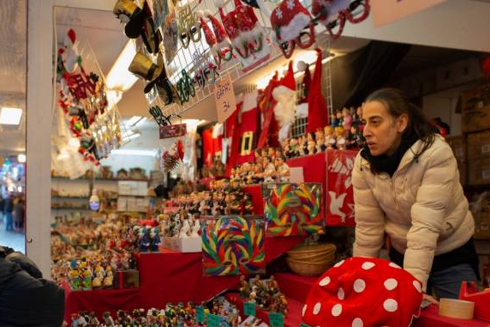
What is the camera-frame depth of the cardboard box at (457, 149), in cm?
507.8
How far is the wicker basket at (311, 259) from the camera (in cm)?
348.6
